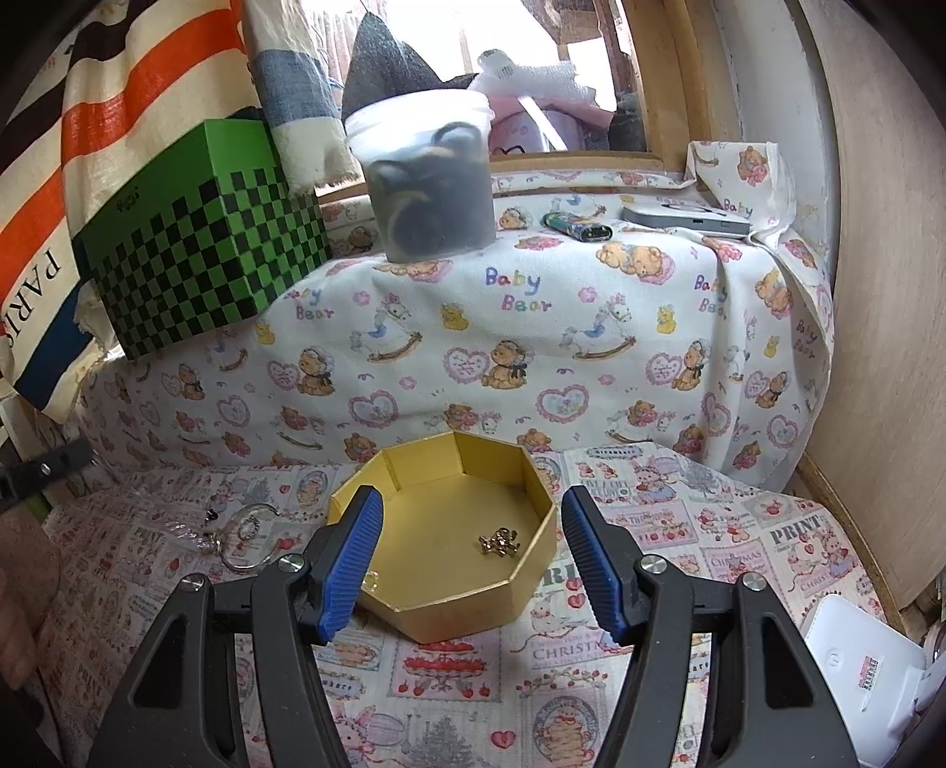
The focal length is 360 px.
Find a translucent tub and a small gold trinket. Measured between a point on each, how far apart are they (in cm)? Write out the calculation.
Translucent tub: pixel (429, 182), depth ≈ 18.2 cm
Small gold trinket: pixel (500, 541), depth ≈ 19.8 cm
Gap across the image ≈ 21.1 cm
Depth gap = 19.8 - 18.2 = 1.6 cm
Total distance = √(gap across the image² + depth gap²) = √(21.1² + 1.6²) = 21.2 cm
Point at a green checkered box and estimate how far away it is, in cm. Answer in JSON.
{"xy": [201, 236], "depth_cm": 15.6}
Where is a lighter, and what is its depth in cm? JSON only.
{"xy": [577, 224], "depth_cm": 20.6}
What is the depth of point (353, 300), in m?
0.207
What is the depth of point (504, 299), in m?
0.199
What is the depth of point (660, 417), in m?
0.243
